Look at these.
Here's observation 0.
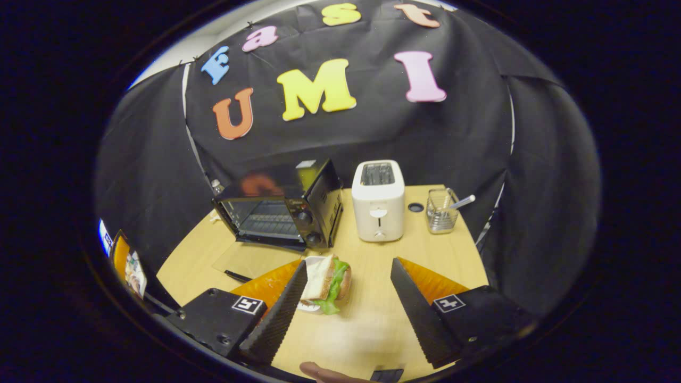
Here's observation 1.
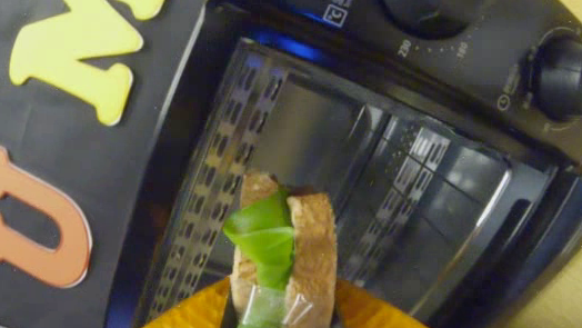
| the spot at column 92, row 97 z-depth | 545mm. |
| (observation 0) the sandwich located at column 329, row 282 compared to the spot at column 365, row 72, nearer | The sandwich located at column 329, row 282. |
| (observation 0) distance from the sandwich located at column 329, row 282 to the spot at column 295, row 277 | 152mm. |
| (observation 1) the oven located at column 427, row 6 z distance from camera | 83mm. |
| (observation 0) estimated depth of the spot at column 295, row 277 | 106mm. |
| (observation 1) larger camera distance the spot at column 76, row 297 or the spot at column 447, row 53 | The spot at column 76, row 297. |
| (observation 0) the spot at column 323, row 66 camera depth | 544mm. |
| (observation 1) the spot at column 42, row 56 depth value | 514mm. |
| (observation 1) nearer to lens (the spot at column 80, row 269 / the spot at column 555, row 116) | The spot at column 555, row 116. |
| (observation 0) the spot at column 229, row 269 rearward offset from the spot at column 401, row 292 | 285mm. |
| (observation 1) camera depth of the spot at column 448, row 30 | 92mm. |
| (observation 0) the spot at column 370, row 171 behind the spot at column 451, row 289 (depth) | 469mm. |
